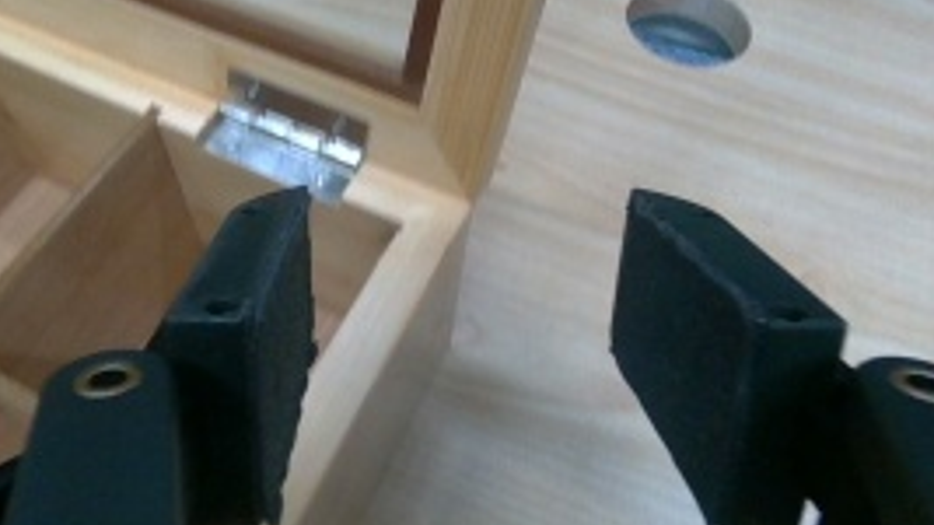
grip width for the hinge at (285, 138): 2.0cm
